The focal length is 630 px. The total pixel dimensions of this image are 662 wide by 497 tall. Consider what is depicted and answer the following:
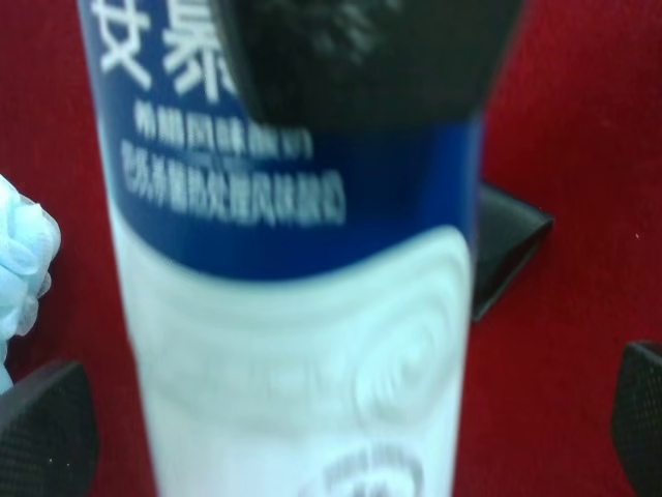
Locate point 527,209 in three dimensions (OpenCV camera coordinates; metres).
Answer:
(0.103, -0.022, 0.338)

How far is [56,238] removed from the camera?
398mm

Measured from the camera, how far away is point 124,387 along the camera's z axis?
15.23 inches

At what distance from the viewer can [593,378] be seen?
0.347 m

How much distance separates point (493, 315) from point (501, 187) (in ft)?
0.251

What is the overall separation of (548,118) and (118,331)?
0.294 meters

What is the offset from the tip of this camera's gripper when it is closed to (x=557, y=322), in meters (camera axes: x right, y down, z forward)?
(0.121, 0.013, 0.236)

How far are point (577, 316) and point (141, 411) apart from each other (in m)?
0.261

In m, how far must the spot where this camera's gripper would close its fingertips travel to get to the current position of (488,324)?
0.256

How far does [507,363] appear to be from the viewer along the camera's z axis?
13.99 inches

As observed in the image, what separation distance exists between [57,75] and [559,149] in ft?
1.113

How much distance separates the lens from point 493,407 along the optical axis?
13.83 inches

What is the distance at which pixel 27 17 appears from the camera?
459 mm

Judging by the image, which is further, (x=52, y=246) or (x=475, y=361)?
(x=52, y=246)

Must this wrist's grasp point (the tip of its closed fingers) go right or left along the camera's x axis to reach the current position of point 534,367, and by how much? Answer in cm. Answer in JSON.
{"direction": "right", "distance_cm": 10.7}

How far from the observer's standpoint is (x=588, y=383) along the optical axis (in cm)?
34.7

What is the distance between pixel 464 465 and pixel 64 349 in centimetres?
25.2

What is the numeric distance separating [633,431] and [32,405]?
0.332 feet

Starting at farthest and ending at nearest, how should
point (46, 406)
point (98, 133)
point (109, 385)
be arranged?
point (98, 133) > point (109, 385) > point (46, 406)

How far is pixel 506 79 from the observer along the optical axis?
1.284 ft

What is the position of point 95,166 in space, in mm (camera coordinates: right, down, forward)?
(-159, -56, 423)

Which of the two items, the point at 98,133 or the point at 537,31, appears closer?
the point at 537,31

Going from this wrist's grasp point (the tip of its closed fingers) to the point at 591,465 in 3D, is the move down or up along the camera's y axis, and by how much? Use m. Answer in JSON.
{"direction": "down", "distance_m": 0.086}

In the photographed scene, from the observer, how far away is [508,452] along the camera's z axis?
1.132 feet

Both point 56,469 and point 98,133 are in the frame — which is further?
point 98,133

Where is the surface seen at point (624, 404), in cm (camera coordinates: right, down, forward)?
(5.4, 2.8, 11.8)

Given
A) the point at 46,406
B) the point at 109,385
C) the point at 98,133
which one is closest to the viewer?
the point at 46,406
